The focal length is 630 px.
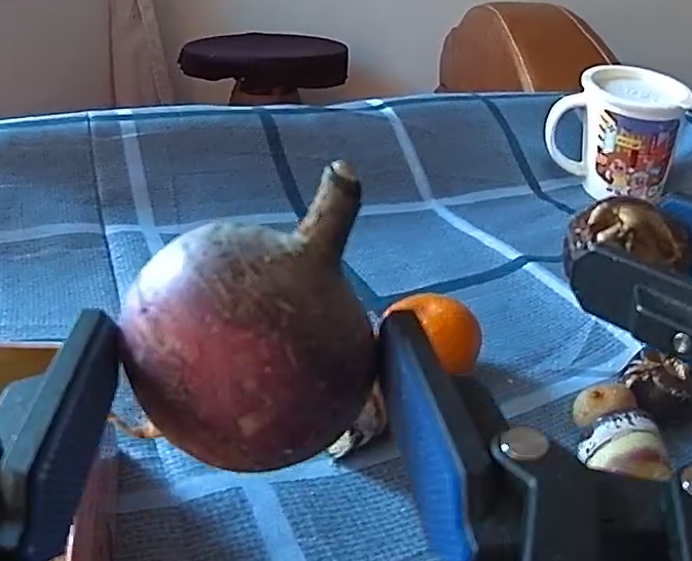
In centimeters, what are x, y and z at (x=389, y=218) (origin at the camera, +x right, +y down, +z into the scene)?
(3.1, -4.3, 44.2)

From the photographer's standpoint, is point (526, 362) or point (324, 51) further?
point (324, 51)

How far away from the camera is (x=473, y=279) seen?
37.4 cm

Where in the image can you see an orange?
(440, 330)

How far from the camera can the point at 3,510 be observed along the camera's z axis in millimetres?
70

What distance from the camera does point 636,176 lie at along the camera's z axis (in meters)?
0.472

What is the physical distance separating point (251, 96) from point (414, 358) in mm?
2118

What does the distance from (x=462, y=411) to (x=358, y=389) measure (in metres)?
0.027

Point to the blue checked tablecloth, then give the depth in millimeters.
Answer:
(162, 201), 399 millimeters

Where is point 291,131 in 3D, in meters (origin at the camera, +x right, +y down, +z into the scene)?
(-0.040, -0.111, 0.459)

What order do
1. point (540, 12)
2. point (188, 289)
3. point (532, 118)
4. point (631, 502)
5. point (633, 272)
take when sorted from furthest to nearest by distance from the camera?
point (540, 12), point (532, 118), point (633, 272), point (188, 289), point (631, 502)

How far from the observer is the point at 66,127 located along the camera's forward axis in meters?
0.401

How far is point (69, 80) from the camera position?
1.957m

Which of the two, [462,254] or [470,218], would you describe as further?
[470,218]

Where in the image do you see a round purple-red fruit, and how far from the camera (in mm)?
(250, 356), 103 mm

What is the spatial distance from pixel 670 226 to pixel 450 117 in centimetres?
37.2

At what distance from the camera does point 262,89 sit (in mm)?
2064

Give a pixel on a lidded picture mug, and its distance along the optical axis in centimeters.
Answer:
(625, 135), 45.4 centimeters

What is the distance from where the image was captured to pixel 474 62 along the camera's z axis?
5.512ft

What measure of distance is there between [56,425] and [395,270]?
0.308m

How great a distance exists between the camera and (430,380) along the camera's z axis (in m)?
0.102
